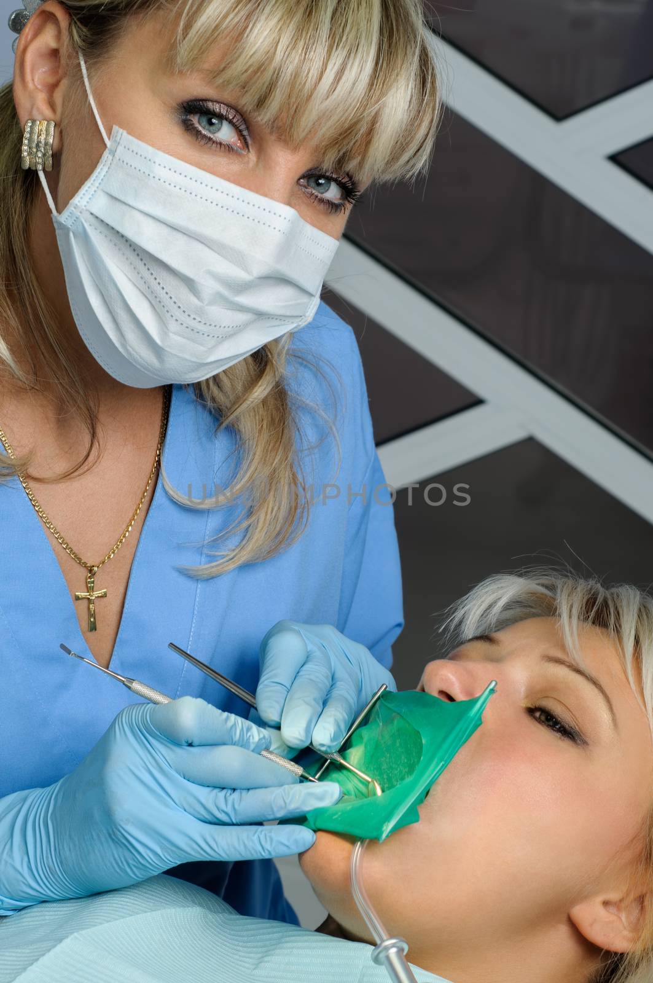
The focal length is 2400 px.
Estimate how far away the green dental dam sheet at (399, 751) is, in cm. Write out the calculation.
Opposite edges: (303, 823), (494, 681)
Physical size ≈ 11.7 cm
Size in pixels = √((494 - 303)² + (823 - 681)²) = 238 px
Depth = focal length · physical size / size in pixels = 2400 · 11.7 / 238 = 118.0 cm
